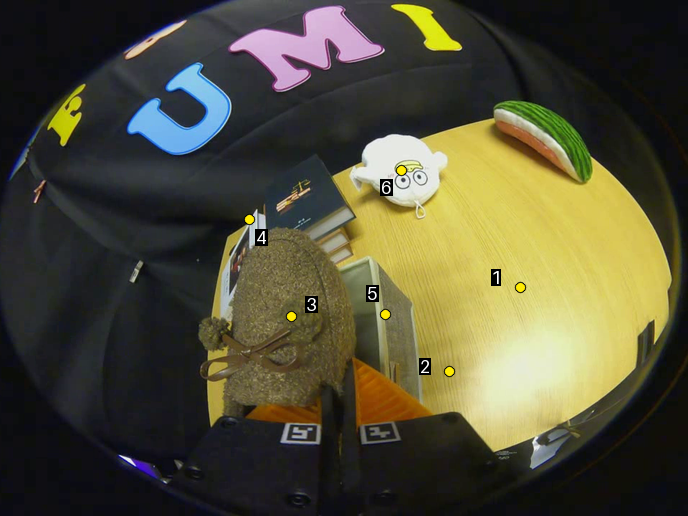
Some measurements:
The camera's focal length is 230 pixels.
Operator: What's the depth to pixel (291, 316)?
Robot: 116 millimetres
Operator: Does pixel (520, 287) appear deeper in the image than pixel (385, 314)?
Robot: yes
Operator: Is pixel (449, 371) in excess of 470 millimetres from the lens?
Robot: no
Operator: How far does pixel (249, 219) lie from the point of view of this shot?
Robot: 805 millimetres
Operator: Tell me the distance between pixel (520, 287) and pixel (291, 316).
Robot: 330 millimetres
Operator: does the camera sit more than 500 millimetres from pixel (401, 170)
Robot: no
